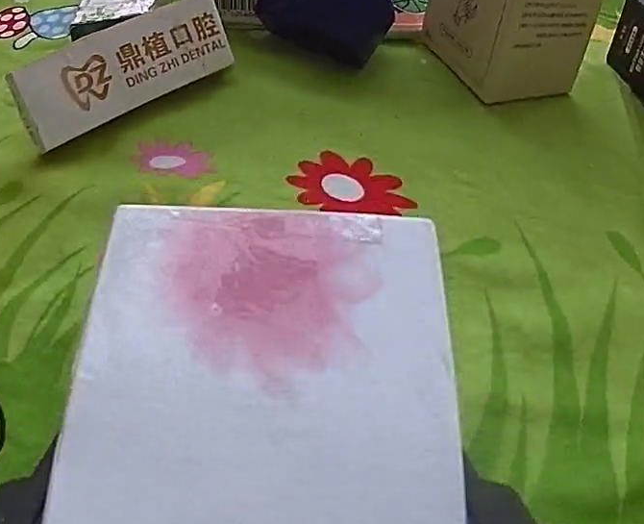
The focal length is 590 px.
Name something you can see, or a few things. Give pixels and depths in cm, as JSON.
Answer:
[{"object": "green cartoon tablecloth", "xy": [633, 403], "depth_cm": 14.3}, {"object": "pink stain", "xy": [264, 293], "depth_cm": 10.3}]

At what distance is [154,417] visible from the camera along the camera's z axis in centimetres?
8.8

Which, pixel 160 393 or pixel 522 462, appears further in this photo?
pixel 522 462

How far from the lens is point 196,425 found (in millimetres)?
88

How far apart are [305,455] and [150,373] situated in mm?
28

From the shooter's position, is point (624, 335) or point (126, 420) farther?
point (624, 335)

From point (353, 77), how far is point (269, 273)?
14.1 centimetres

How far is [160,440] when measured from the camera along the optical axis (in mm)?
85

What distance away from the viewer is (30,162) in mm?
181

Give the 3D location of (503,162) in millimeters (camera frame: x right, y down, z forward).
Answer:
(64, -35, 200)

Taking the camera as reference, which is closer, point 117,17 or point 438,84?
point 117,17

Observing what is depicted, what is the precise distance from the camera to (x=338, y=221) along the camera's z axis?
115 millimetres

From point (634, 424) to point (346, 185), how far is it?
112 mm

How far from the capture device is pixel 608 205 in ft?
0.627

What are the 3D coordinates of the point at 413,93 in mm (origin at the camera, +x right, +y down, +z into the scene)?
(36, -65, 220)

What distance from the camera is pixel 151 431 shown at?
8.6 cm

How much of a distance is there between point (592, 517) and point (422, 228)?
0.083 m

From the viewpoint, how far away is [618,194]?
195 mm
